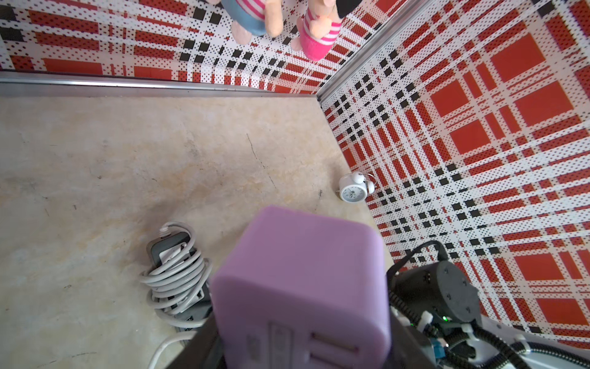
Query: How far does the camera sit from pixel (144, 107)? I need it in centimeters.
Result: The depth is 38.8 cm.
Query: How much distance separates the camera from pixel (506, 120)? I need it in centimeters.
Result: Its depth is about 52.1 cm.
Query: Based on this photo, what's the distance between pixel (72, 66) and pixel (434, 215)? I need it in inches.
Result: Estimated: 37.1 in.
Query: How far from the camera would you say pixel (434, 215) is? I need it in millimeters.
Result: I'd say 683 mm.
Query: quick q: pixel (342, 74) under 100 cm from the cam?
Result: Yes.
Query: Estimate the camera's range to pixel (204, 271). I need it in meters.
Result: Approximately 0.307 m.
